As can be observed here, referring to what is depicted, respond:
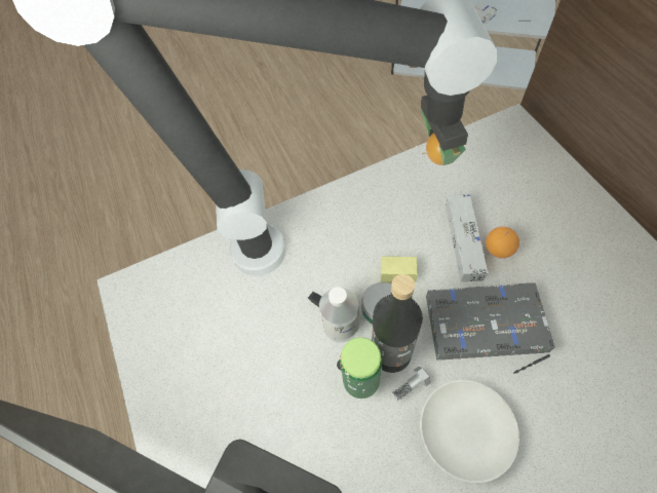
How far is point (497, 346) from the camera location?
2.725ft

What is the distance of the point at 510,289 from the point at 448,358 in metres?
0.182

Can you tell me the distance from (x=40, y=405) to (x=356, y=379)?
1.292 m

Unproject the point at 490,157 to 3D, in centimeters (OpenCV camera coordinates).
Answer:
(38.0, -20.9, 108.6)

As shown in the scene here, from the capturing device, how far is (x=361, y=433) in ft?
2.633

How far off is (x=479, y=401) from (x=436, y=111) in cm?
49.7

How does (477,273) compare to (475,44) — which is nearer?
(475,44)

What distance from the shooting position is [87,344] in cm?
159.4

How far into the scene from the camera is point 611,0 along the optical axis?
84.9 centimetres

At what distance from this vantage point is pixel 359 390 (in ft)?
2.536

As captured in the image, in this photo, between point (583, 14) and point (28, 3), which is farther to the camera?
point (583, 14)

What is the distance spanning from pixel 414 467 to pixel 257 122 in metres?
1.660

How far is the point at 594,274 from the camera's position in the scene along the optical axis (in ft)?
3.024

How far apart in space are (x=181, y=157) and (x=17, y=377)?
1.333 meters

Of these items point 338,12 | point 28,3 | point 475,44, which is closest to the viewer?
point 28,3

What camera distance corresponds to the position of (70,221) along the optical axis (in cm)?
186.4

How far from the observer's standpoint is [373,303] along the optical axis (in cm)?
88.5

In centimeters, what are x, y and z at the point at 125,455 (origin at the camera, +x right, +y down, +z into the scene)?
(-25.3, 26.1, 57.7)

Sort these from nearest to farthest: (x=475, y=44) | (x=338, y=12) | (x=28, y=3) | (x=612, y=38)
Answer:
(x=28, y=3), (x=338, y=12), (x=475, y=44), (x=612, y=38)

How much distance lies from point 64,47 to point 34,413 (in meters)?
2.498

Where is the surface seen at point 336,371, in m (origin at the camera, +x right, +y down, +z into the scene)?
(0.014, 0.232, 0.860)

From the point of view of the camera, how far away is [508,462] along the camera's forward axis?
739mm
